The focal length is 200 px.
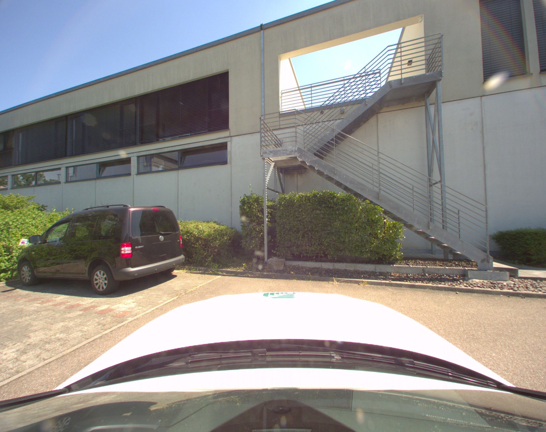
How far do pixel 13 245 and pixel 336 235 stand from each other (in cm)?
887

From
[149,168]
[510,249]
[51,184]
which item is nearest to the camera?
[510,249]

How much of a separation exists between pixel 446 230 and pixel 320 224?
11.6ft

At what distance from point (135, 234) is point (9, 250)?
4734 millimetres

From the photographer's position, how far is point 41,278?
5.06 metres

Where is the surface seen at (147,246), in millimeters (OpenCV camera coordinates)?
(-2837, 675, 4483)

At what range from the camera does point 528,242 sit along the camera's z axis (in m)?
4.93

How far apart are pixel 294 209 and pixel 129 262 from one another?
3.91 m

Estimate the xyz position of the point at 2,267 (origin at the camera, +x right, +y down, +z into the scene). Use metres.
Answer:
(-7.07, 1.34, 5.27)

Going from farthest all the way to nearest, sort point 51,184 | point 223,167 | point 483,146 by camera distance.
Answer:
point 51,184 > point 223,167 > point 483,146

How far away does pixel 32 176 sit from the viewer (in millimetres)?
14961

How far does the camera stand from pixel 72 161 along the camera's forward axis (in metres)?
12.1

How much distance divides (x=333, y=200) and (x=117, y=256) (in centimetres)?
494

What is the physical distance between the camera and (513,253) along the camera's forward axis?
5.36 metres

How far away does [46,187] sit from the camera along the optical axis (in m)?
12.9

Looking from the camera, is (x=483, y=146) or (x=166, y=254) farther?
(x=483, y=146)

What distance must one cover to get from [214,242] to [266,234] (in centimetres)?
161

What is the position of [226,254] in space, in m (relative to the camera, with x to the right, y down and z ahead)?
(-1.53, 1.20, 6.24)

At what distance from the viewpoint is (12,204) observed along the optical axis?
972 centimetres

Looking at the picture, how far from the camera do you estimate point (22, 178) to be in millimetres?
14515

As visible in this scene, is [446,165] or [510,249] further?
[446,165]

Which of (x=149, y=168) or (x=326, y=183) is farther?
(x=149, y=168)

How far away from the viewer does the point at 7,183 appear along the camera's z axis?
15.8m
